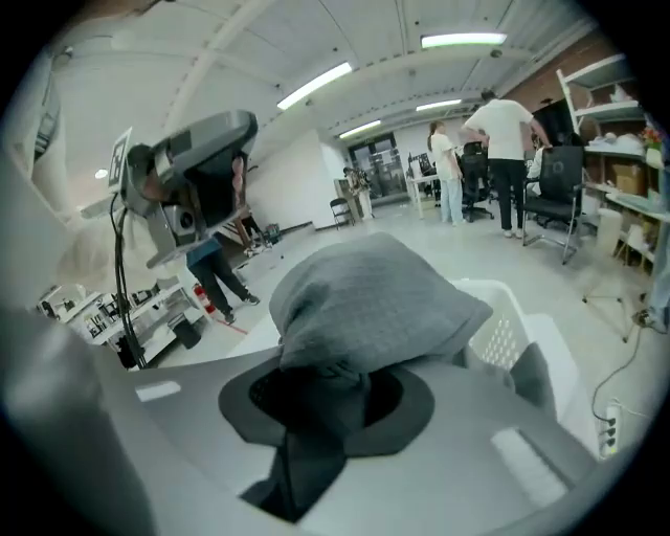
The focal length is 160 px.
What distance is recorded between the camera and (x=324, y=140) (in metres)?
3.917

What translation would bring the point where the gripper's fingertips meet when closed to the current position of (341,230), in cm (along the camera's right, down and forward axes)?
(24.1, -91.7, 392.1)

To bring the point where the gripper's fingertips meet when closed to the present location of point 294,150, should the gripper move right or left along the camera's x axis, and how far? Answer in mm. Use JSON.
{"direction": "left", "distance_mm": 1109}

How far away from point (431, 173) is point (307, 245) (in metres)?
3.078

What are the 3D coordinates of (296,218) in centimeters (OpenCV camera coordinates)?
(-120.9, -155.1, 515.2)

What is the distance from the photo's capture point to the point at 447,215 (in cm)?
220.3

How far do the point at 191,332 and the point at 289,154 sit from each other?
4.926 m

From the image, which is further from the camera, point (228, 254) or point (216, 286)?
point (228, 254)

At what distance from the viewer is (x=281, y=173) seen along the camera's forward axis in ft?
14.747

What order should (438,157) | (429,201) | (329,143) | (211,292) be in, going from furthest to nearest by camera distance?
(329,143) > (429,201) > (438,157) > (211,292)

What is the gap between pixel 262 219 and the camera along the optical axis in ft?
18.370

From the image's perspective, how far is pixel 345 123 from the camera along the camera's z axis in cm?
384.4

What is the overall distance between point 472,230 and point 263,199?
5859mm

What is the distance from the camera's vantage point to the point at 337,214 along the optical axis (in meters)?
4.394

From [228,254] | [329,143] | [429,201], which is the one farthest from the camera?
[228,254]

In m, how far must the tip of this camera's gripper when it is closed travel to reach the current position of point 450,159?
2.647

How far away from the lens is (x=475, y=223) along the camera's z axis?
1.865m

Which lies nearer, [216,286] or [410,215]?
[216,286]

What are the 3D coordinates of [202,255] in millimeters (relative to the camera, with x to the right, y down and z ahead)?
(-1308, -83, 1331)

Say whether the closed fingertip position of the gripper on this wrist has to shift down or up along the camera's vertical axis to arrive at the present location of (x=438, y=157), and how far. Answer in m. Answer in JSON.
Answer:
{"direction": "up", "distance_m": 1.533}

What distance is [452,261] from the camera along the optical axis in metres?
1.329

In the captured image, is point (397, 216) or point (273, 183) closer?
point (397, 216)

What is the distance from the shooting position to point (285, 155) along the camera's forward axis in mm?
4164

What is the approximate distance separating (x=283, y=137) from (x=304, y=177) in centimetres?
128.4

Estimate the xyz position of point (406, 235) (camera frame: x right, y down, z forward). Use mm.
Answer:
(1161, -460, 2332)

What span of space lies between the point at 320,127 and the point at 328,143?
54.6 cm

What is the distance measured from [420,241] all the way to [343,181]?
359.5 cm
